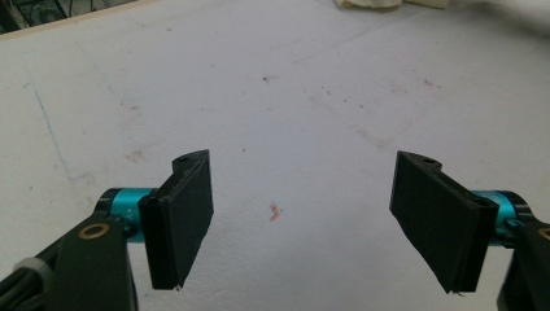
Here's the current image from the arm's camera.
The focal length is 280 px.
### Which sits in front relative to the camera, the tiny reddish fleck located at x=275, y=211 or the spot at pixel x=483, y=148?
the tiny reddish fleck located at x=275, y=211

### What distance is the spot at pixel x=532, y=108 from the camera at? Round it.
23 cm

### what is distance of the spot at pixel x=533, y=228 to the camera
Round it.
7 cm

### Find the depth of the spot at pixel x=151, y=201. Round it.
7 cm

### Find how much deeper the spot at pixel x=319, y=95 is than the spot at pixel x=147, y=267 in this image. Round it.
10 cm

